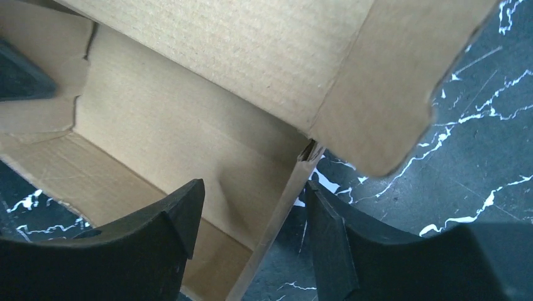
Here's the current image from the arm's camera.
### The paper box seen at [332, 66] sideways from the fingers: how far?
Around 2.9 cm to the right.

